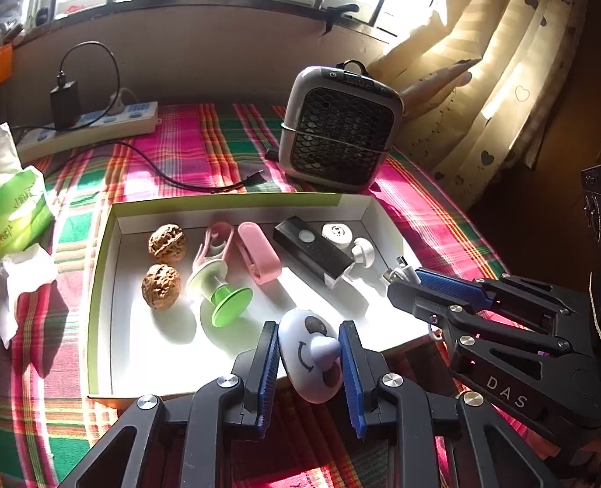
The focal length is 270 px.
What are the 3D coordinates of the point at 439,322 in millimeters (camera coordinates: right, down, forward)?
(73, 40, 124)

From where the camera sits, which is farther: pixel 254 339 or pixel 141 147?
pixel 141 147

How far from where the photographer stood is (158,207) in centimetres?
19.2

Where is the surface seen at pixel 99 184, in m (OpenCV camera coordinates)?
(-0.219, -0.069, 0.230)

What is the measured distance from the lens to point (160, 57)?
363 millimetres

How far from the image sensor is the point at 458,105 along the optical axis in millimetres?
574

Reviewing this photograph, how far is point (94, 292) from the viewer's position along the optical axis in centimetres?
12.7

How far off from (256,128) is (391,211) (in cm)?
23.7

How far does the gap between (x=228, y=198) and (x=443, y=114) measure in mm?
686

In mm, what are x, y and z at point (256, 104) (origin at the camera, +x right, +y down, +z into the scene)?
(-85, -270, 467)

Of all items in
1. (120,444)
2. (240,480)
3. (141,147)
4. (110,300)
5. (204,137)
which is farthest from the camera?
(204,137)

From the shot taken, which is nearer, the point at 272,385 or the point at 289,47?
the point at 272,385

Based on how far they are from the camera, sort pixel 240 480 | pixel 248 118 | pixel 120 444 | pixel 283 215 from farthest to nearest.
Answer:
pixel 248 118
pixel 283 215
pixel 240 480
pixel 120 444

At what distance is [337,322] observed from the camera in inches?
7.57

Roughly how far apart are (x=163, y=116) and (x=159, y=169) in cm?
16.9

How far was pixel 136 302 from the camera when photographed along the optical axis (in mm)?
161

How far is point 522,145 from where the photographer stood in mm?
632

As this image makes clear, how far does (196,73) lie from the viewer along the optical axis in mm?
416

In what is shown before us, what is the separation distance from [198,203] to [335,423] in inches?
7.42

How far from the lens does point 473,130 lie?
2.053 feet

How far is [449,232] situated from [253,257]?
26.8 cm

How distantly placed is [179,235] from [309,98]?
0.565ft

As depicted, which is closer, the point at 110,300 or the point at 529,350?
the point at 529,350
